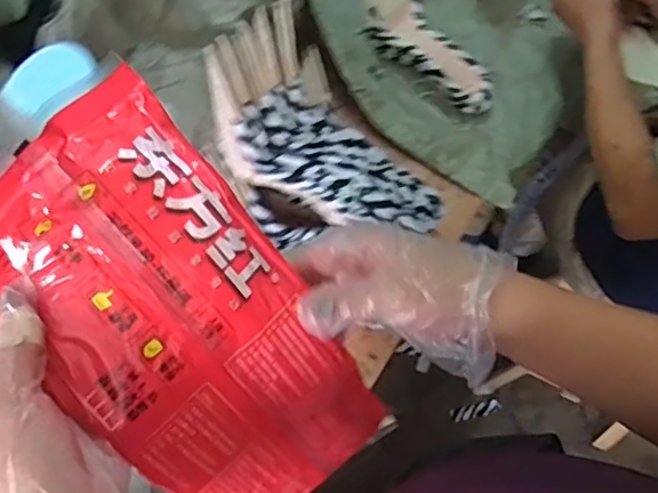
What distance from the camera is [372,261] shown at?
39.4 cm

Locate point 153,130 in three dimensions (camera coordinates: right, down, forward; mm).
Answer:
(-88, -58, 331)

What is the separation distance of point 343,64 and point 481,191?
0.802ft

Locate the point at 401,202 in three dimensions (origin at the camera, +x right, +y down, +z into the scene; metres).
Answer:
(0.080, -0.048, 0.725)

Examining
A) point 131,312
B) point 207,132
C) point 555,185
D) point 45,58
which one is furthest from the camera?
point 555,185

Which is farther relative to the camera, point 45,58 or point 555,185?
point 555,185

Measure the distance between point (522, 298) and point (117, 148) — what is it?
25.1 cm

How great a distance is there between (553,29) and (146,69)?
580 mm

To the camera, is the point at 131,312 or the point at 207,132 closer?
the point at 131,312

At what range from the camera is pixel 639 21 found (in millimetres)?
927

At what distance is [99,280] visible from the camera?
33.4 cm

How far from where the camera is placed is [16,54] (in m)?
0.694

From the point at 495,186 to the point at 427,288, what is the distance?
19.16 inches

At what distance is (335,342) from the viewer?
0.411 m

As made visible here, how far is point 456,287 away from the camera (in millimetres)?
388

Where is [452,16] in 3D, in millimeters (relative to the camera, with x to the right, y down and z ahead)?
(183, -339, 968)

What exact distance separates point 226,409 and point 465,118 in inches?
24.22

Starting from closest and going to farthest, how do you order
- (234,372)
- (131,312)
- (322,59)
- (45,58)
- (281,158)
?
(131,312) → (234,372) → (45,58) → (281,158) → (322,59)

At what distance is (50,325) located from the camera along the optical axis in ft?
1.097

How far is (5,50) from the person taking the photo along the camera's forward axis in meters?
0.689

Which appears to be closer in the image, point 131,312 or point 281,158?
point 131,312

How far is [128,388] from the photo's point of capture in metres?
0.343

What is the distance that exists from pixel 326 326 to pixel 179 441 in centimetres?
10.3
